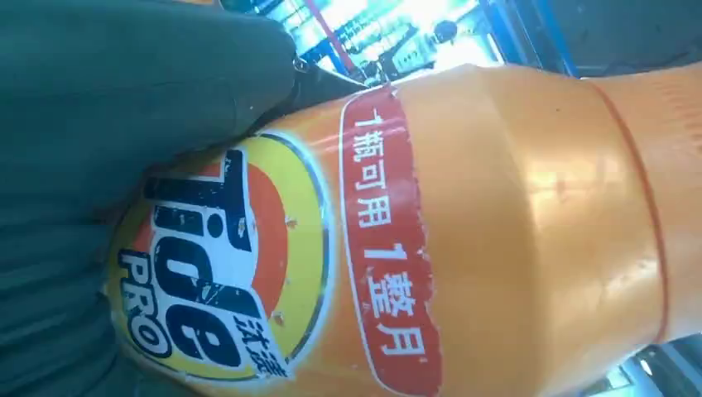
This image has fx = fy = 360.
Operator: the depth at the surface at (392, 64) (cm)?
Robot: Roughly 290.6 cm from the viewpoint.
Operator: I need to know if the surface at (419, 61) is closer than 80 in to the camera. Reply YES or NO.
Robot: NO
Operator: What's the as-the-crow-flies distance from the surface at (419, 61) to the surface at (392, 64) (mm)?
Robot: 225 mm or so.
